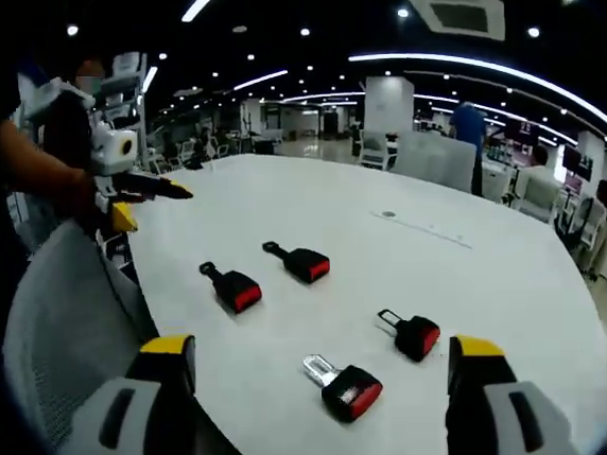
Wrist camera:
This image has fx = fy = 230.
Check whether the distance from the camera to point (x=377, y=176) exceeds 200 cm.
Nope
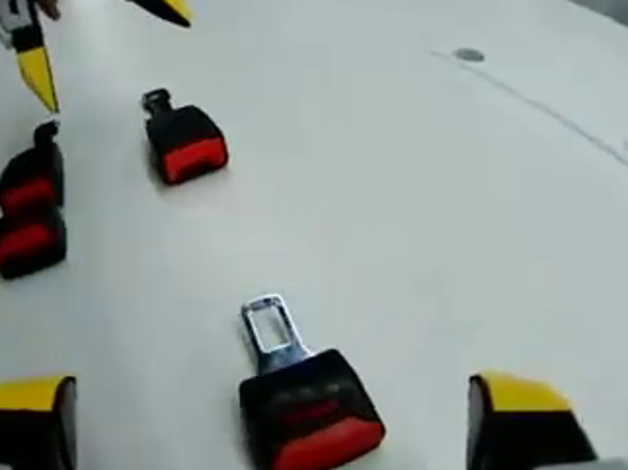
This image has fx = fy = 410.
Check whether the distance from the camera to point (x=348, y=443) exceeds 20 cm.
Nope
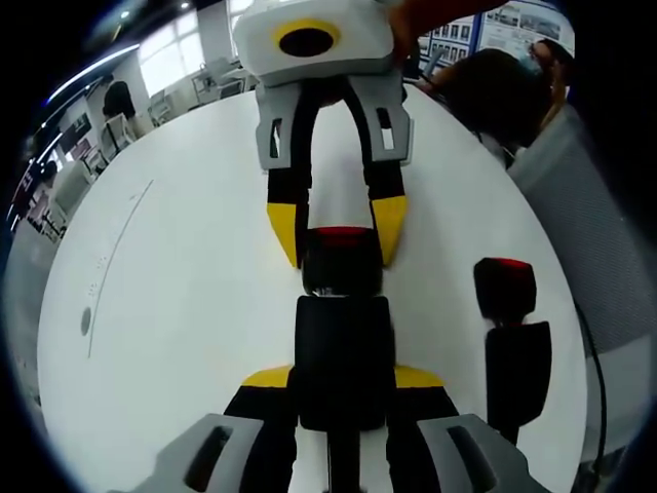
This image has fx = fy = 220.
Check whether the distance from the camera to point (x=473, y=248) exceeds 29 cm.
Nope
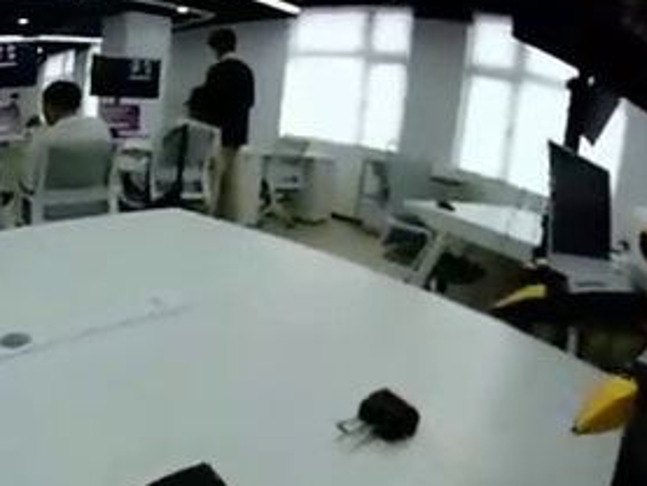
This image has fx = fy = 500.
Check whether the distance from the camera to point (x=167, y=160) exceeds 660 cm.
Nope
